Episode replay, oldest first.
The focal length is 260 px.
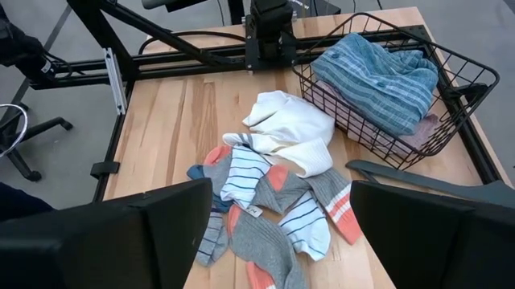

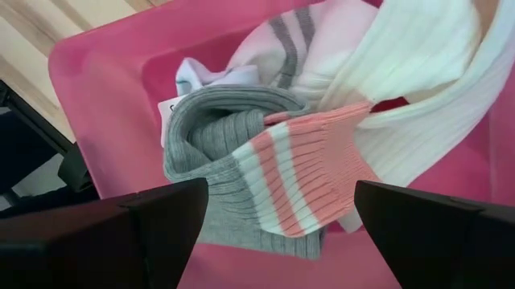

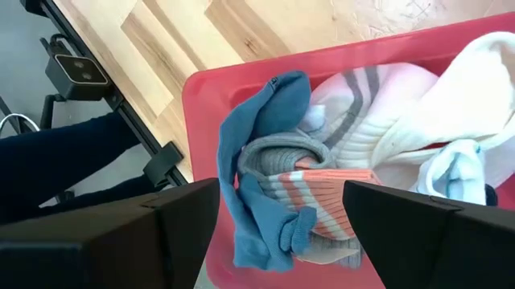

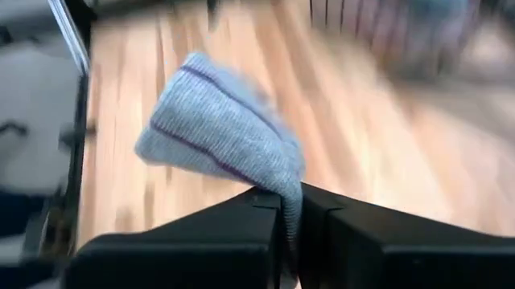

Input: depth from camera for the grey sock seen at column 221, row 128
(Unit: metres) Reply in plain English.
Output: The camera is 0.095 m from the grey sock seen at column 221, row 128.
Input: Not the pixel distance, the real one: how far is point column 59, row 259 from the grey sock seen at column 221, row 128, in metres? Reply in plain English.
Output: 0.370 m or so.
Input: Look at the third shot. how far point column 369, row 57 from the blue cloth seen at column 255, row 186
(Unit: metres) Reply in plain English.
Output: 0.135 m
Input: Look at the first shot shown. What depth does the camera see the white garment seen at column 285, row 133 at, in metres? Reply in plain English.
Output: I'd estimate 0.507 m.
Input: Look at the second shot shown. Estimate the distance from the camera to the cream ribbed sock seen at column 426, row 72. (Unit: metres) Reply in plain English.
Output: Roughly 0.107 m.
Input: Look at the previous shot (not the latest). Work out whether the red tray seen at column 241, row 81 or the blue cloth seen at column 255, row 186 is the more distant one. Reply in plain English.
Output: The red tray sits farther back.
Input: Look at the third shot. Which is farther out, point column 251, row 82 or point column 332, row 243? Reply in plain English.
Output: The more distant is point column 251, row 82.
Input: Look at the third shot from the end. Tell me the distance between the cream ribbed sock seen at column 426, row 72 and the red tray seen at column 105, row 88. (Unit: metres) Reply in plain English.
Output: I get 0.190 m.
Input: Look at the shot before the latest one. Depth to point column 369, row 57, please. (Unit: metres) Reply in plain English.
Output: Point column 369, row 57 sits about 0.206 m away.
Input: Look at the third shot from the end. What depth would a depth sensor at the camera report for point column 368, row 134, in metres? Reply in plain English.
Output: About 0.144 m.
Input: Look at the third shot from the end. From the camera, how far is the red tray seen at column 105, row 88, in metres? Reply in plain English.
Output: Estimated at 0.180 m.
